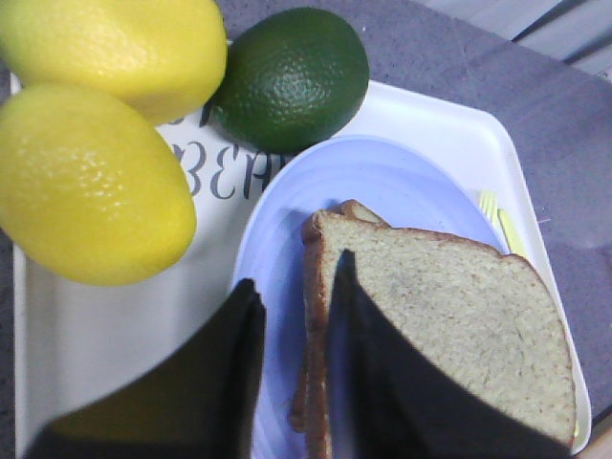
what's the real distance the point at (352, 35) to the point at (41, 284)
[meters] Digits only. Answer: 0.177
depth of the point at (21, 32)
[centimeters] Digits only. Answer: 14.8
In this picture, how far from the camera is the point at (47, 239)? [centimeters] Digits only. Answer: 14.2
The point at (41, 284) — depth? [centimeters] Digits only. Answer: 17.6
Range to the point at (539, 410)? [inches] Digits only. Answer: 8.7
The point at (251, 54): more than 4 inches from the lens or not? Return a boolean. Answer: True
